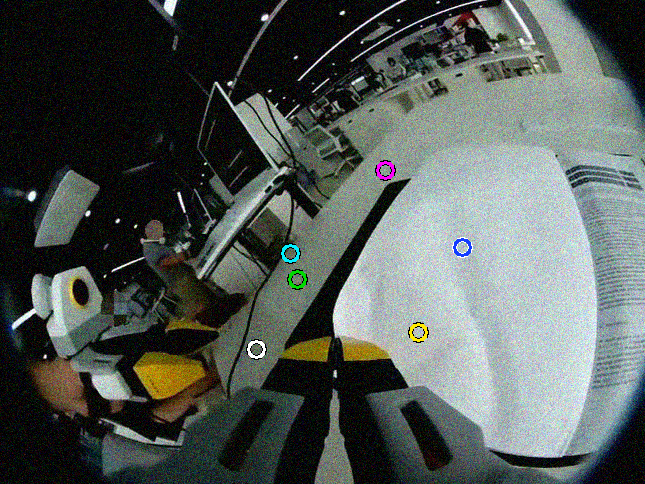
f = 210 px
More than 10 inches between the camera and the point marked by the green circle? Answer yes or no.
yes
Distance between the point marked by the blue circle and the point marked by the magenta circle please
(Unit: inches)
That's roughly 12.3 inches.
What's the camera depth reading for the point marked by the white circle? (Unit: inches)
Looks like 10.8 inches.
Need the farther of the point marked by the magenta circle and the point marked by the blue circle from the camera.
Farther: the point marked by the magenta circle
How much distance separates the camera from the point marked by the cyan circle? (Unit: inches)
Approximately 17.2 inches.
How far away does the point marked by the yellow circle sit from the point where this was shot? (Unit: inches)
Roughly 5.7 inches.
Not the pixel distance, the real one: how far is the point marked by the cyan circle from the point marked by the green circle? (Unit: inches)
They're about 4.3 inches apart.
